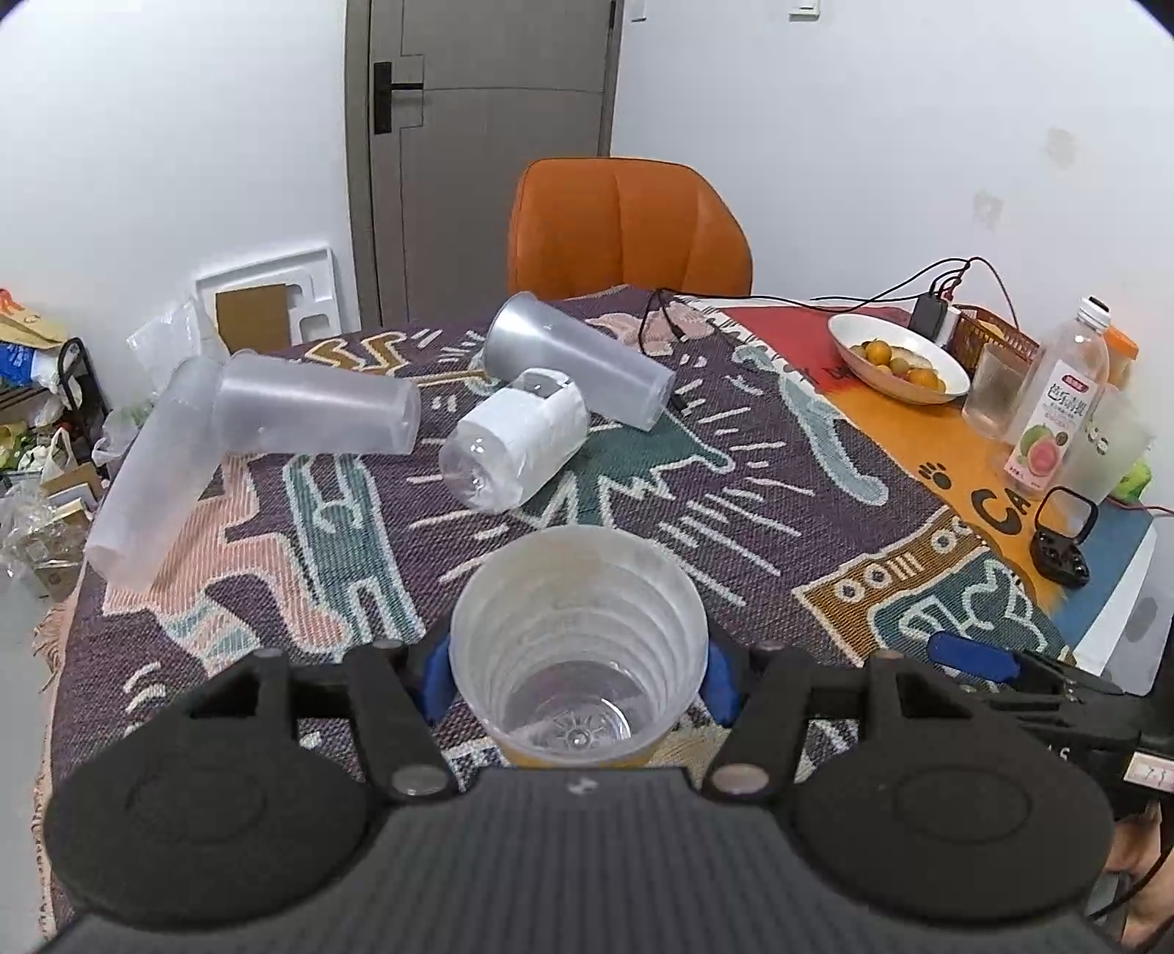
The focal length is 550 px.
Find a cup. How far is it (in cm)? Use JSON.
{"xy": [621, 382], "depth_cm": 41.1}
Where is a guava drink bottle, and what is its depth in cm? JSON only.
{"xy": [1041, 428], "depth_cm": 38.8}
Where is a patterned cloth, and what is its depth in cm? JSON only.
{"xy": [805, 538], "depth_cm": 35.1}
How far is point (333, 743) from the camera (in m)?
0.222
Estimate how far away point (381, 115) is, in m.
1.204
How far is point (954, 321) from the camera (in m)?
0.608
